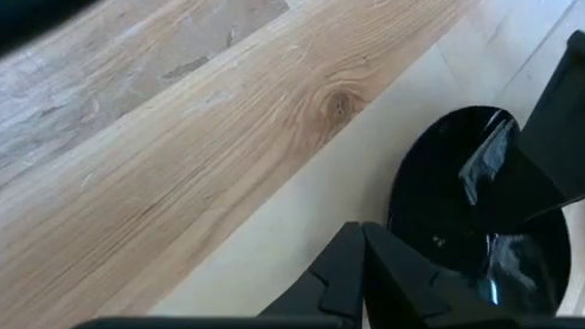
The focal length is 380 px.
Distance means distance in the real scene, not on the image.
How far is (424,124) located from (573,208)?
5.37 inches

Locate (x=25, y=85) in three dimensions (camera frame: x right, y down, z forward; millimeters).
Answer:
(-62, -18, 95)

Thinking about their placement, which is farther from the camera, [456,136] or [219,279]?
[456,136]

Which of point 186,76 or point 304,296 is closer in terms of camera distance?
point 304,296

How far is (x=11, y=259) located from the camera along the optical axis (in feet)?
0.298

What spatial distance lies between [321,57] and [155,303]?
0.094 metres

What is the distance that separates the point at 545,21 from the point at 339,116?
0.563 feet

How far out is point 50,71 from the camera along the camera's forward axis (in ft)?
0.321

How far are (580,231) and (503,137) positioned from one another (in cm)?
11.5

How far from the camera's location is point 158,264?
4.12 inches

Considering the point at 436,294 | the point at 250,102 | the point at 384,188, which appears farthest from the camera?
the point at 384,188

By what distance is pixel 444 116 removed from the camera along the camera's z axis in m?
0.159

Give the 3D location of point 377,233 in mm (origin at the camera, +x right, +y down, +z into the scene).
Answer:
(22, 18, 95)

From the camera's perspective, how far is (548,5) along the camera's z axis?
22.2 centimetres

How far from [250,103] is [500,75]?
0.462ft

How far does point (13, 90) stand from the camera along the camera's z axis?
0.308ft

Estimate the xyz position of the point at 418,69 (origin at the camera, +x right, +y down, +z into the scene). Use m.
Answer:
(0.054, -0.041, 0.160)

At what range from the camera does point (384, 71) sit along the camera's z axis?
5.92 inches

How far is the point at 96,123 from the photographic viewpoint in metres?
0.101

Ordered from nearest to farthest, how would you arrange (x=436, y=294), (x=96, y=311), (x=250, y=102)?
(x=436, y=294), (x=96, y=311), (x=250, y=102)

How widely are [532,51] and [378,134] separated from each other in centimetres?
13.2

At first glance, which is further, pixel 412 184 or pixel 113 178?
pixel 412 184

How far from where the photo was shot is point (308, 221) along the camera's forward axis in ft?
0.419
